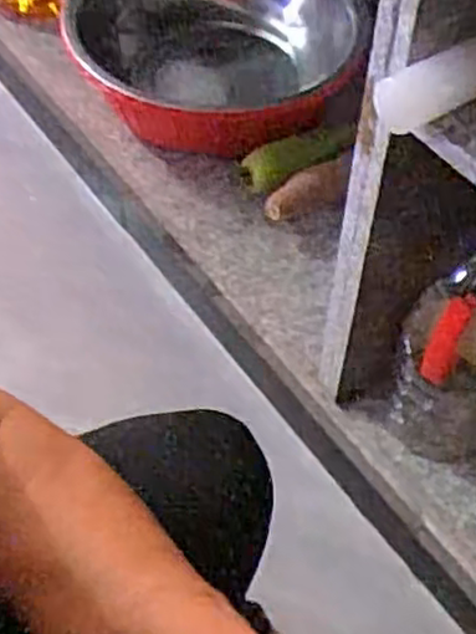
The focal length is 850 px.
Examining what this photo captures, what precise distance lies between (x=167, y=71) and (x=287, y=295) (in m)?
0.43

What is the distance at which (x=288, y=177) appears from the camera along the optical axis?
92.8cm

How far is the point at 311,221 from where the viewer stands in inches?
36.27

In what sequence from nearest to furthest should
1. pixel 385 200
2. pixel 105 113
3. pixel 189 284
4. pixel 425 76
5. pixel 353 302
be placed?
pixel 425 76 < pixel 385 200 < pixel 353 302 < pixel 189 284 < pixel 105 113

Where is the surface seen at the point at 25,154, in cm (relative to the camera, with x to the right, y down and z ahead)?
(-28.2, -21.6, 114.8)

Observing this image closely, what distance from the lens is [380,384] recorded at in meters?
0.78

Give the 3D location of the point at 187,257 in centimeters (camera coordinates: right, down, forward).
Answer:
(-5.5, -6.5, 93.2)

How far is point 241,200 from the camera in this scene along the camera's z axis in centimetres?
94.8

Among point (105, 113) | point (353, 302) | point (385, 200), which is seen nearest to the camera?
point (385, 200)

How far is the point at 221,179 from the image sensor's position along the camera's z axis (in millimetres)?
954

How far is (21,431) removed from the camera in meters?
0.37

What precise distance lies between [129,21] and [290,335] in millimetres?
532

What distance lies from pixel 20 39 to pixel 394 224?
0.72 m

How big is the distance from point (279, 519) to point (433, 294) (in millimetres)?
322

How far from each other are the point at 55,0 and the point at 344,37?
1.327ft

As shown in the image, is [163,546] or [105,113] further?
[105,113]

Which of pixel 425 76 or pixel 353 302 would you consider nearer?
pixel 425 76

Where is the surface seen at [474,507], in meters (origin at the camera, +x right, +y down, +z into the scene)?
(0.208, 0.168, 0.744)

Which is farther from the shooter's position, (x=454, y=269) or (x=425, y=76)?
(x=454, y=269)

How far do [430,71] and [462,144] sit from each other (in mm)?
48

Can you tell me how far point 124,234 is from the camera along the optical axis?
3.344ft

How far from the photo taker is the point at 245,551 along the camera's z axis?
1.441ft

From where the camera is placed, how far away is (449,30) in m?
0.50
